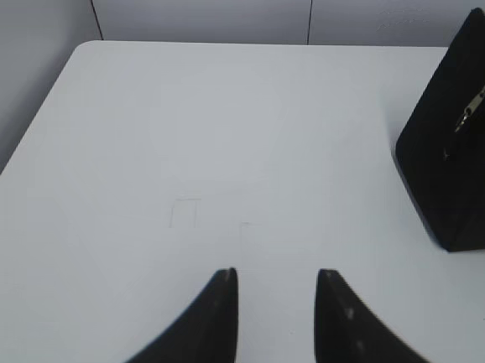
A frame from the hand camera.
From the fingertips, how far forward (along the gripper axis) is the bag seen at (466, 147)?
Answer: 26.0 centimetres
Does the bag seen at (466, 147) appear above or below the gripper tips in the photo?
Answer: Above
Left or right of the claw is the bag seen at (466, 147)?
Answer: Right
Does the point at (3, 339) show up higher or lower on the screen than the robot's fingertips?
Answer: Lower
